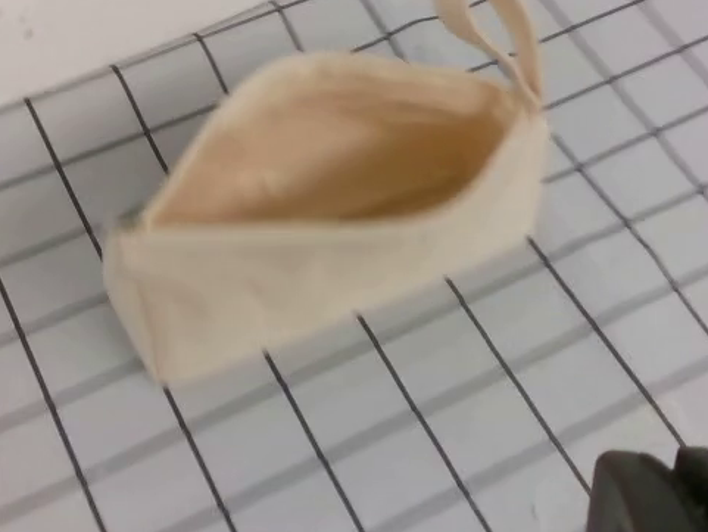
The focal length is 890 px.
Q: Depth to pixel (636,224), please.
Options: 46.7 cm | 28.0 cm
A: 46.7 cm
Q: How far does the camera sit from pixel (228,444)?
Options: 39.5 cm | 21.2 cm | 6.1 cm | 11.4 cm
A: 39.5 cm
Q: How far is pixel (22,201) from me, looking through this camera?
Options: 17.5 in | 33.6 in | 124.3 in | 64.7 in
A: 17.5 in
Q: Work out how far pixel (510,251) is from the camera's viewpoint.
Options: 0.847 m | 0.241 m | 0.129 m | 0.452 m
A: 0.452 m
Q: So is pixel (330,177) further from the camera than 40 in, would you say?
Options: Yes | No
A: No
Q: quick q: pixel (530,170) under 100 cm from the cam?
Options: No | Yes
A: Yes
